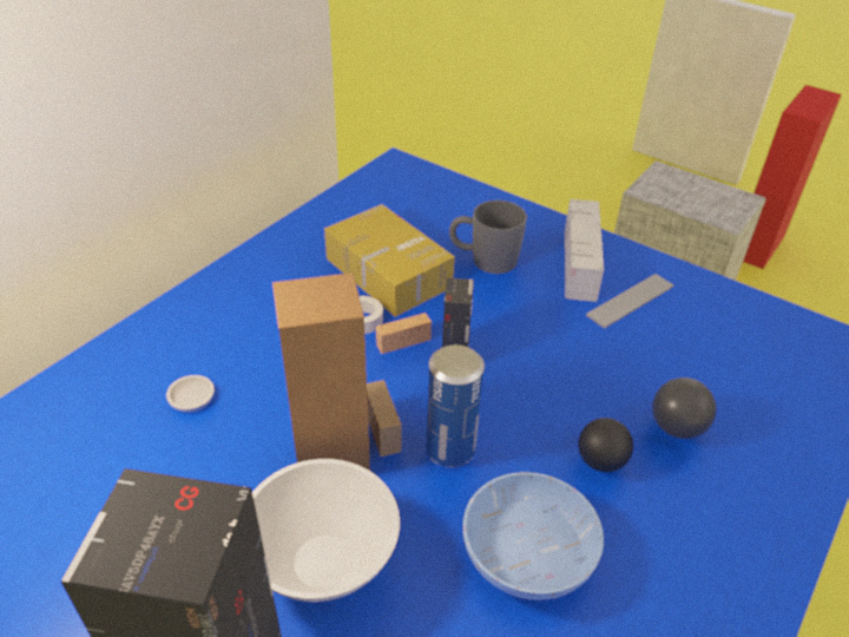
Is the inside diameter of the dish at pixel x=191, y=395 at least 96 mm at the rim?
no
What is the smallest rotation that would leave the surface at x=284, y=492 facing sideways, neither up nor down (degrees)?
28°
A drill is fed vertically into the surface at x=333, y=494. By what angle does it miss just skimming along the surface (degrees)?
34°
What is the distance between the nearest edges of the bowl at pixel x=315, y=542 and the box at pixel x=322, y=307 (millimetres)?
18 mm
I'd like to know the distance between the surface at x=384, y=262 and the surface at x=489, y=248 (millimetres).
146 mm
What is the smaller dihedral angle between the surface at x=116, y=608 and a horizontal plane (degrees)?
90°
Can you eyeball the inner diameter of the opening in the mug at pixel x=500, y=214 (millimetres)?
67 mm
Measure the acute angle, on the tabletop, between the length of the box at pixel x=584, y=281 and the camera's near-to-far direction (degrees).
6°
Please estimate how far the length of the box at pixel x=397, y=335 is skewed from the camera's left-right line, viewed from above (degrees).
24°
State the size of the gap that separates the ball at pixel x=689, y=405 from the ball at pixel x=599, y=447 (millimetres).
44 mm
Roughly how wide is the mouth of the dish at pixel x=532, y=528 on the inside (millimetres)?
125 mm
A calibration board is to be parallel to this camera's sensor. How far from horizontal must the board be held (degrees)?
49°
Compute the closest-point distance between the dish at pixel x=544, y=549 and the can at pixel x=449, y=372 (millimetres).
50 mm
